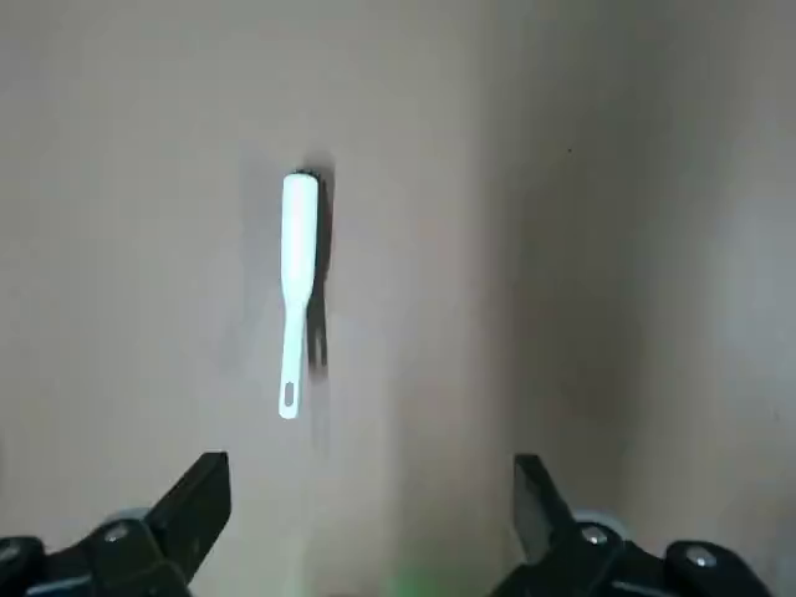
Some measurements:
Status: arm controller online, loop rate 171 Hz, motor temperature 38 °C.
How does the arm need to move the fingertips, in the gripper frame, to reach the brush at 295,285? (in cm) Format: JSON Positive means right and down and forward.
Answer: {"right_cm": -12.1, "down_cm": -2.2, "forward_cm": 41.1}
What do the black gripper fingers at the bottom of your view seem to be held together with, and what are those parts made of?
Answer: They have shiny screws that appear to be made of metal.
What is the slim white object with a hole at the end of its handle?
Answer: It looks like a brush.
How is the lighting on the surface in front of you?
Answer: The lighting is uneven, with soft, dark shadows falling across the right side of the surface.
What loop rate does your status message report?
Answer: 171 Hz
